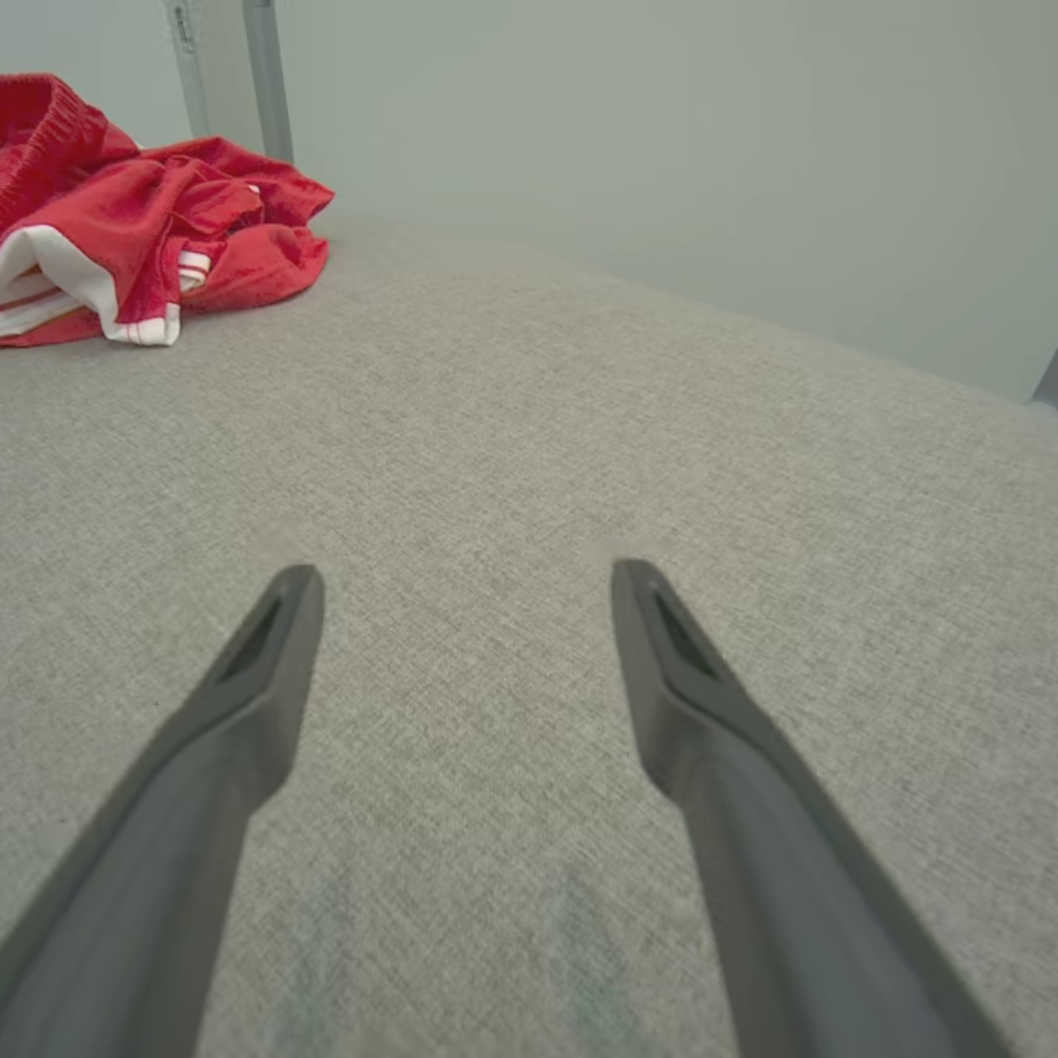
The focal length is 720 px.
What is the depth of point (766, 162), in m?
0.61
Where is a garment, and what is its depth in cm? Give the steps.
Pixel: (59, 232)
Edge pixels: (71, 91), (81, 337)
Apparent span = √((81 − 71)² + (337 − 91)²) = 246 px
Actual span ≈ 11.5 cm
Depth = focal length × actual span / apparent span = 720 × 11.5 / 246 = 33.7 cm
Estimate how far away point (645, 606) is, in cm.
9.5
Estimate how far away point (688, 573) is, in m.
0.21
